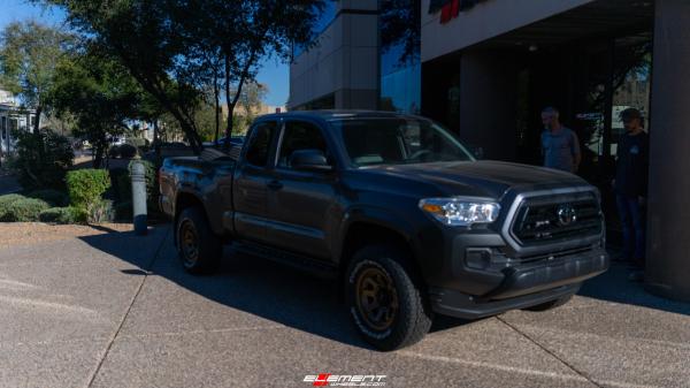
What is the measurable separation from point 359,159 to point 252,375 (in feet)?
6.47

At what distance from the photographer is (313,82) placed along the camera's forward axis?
25766mm

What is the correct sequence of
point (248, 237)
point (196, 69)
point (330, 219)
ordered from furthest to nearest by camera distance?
point (196, 69) → point (248, 237) → point (330, 219)

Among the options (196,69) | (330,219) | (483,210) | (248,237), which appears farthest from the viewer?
(196,69)

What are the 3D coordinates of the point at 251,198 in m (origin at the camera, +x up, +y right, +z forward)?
(-0.05, -0.92, 6.29)

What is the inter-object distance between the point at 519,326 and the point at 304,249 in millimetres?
1951

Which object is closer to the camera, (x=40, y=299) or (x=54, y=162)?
(x=40, y=299)

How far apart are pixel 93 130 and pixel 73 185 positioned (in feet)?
29.6

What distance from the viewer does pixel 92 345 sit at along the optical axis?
501 cm

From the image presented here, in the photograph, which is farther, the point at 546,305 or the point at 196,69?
the point at 196,69

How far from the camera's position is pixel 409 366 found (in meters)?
4.50

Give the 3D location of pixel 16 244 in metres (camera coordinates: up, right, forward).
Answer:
(-0.78, -5.05, 9.80)

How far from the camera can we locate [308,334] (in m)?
5.23

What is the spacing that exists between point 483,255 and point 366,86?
1586cm

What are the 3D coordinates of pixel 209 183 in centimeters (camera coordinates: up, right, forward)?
(11, -149, 701)

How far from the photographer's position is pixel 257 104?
229ft

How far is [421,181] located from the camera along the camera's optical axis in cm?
458

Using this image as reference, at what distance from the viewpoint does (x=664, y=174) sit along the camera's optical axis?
612 centimetres

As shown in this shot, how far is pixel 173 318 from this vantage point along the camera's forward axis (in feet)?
18.7

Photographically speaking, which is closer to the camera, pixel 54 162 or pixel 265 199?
pixel 265 199

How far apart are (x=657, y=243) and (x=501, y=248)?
2.74m

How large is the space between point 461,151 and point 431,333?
1.76 meters

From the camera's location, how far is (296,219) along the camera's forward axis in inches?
222
